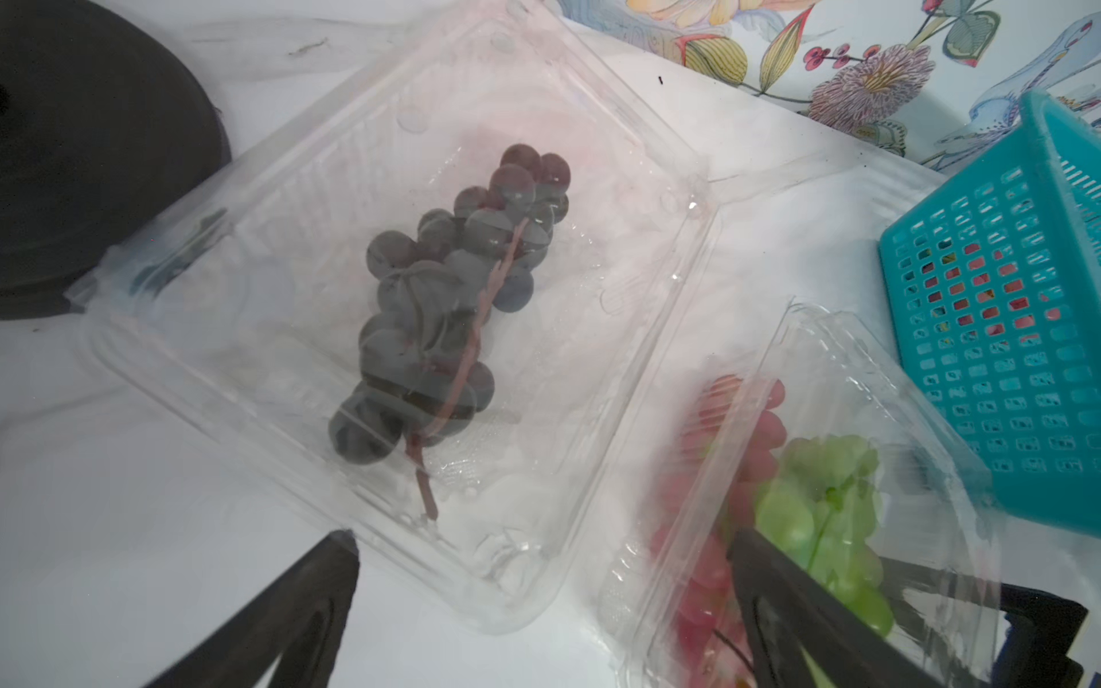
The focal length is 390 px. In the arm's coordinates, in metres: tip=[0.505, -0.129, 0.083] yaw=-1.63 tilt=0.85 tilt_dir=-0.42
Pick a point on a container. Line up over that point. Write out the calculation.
Container: at (231, 304)
Spot straight below the gripper: (482, 520)
Gap right in the picture: about -0.100 m
Gap up in the picture: about 0.074 m
Picture right, in the arm's axes = (cos(yaw), sin(yaw)) = (cos(-1.63), sin(-1.63)) = (-0.059, -0.998)
Picture up, in the arm's axes = (-sin(yaw), cos(yaw)) = (0.998, -0.059)
Move = gap right * picture right + gap up * picture up = -0.100 * (-0.059, -0.998) + 0.074 * (0.998, -0.059) = (0.080, 0.095) m
New position = tip + move = (0.505, -0.129) + (0.080, 0.095) = (0.585, -0.034) m
Distance to move = sqrt(0.080^2 + 0.095^2) = 0.124 m
Lined up before moving (within 0.02 m)? 0.124 >= 0.02, so no
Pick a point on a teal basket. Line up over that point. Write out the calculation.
Teal basket: at (992, 270)
Spot straight below the gripper: (482, 520)
Gap right in the picture: about 0.293 m
Gap up in the picture: about 0.126 m
Picture right, in the arm's axes = (cos(yaw), sin(yaw)) = (cos(-1.63), sin(-1.63)) = (-0.059, -0.998)
Picture up, in the arm's axes = (-sin(yaw), cos(yaw)) = (0.998, -0.059)
Move = gap right * picture right + gap up * picture up = 0.293 * (-0.059, -0.998) + 0.126 * (0.998, -0.059) = (0.108, -0.300) m
New position = tip + move = (0.505, -0.129) + (0.108, -0.300) = (0.613, -0.429) m
Distance to move = sqrt(0.108^2 + (-0.300)^2) = 0.319 m
Lined up before moving (within 0.02 m)? 0.319 >= 0.02, so no
